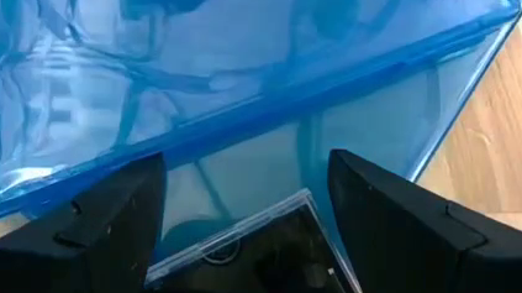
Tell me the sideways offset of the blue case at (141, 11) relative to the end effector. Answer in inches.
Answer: Left 1.3 inches
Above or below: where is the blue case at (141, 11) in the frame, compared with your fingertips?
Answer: Above
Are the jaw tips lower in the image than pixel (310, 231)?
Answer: No
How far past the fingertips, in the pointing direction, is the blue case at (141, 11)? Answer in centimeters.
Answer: Roughly 3.6 centimeters
